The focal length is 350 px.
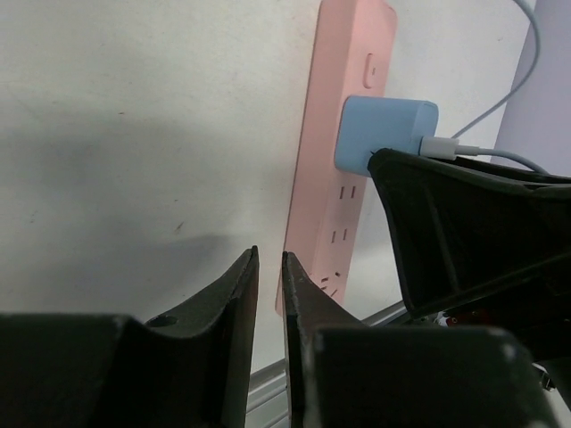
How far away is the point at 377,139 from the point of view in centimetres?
17.4

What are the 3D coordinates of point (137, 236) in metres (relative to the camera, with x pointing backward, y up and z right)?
(-0.152, -0.009, -0.064)

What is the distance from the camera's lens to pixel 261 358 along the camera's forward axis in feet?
0.80

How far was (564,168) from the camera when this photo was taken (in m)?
0.56

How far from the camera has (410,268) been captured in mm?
147

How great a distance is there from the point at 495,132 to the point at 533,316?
0.52 metres

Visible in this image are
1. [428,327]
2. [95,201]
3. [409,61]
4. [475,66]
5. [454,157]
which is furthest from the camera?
[475,66]

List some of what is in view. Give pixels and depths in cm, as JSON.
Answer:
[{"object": "strip", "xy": [319, 147], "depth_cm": 19.9}]

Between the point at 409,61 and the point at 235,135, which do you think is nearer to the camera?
the point at 235,135

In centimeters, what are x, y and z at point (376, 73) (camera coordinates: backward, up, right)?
(-20.1, 8.3, 5.4)

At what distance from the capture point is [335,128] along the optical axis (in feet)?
0.63

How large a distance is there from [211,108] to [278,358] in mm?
186

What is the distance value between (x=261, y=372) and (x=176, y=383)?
0.22 metres

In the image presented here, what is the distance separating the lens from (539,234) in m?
0.11

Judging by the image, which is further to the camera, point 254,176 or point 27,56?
point 254,176

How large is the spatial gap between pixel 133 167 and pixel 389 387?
13.7 cm

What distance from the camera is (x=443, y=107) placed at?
0.36m

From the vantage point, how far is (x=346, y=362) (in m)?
0.03
